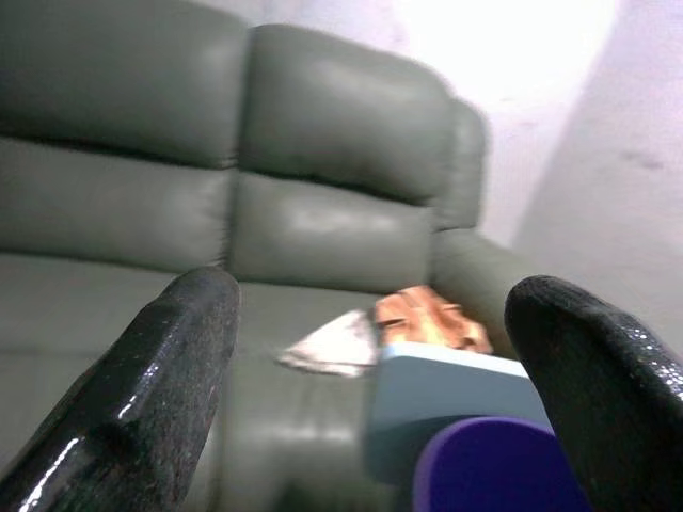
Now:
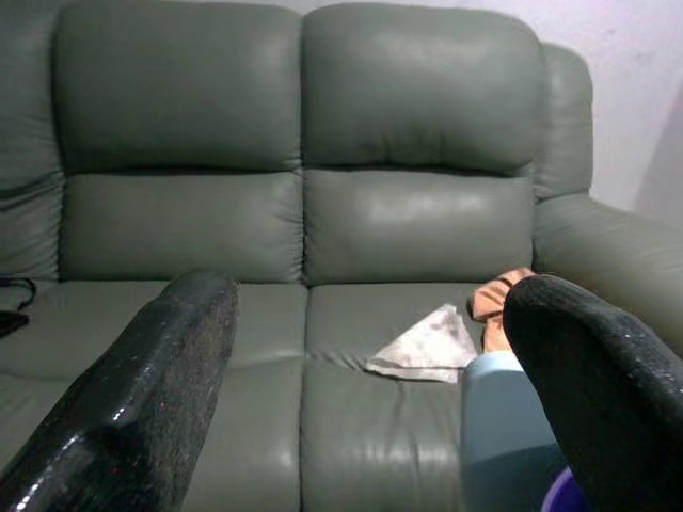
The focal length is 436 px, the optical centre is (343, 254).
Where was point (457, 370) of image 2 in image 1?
[358, 366]
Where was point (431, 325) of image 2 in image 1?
[339, 327]
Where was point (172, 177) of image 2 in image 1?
[98, 157]
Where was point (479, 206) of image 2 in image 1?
[388, 228]
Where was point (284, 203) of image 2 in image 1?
[212, 200]
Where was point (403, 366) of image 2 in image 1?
[313, 360]
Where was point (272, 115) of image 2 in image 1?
[212, 115]
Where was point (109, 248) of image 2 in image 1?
[16, 219]
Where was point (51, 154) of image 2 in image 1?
out of view
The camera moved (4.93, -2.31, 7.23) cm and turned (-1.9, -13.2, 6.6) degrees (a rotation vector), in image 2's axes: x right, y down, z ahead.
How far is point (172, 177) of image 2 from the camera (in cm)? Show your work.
In image 1: (98, 157)
Lens distortion: small
Corrected for the turn = (98, 157) rotated by (1.9, 13.2, -6.6) degrees = (207, 173)
Shift in x = 207 - 172 = 35 px
Pixels from centre = 207 - 343 = -136 px
Depth = (focal length * move right - pixels from centre * move ahead) / shift = (436 * 4.93 - (-136) * 7.23) / 35 = (2149.48 - (-983.28)) / 35 = 3132.76 / 35 = 89.5 cm
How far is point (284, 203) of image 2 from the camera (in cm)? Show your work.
In image 1: (212, 200)
Lens distortion: small
Corrected for the turn = (212, 200) rotated by (1.9, 13.2, -6.6) degrees = (310, 197)
Shift in x = 310 - 284 = 26 px
Pixels from centre = 310 - 343 = -33 px
Depth = (focal length * move right - pixels from centre * move ahead) / shift = (436 * 4.93 - (-33) * 7.23) / 26 = (2149.48 - (-238.59)) / 26 = 2388.07 / 26 = 91.8 cm
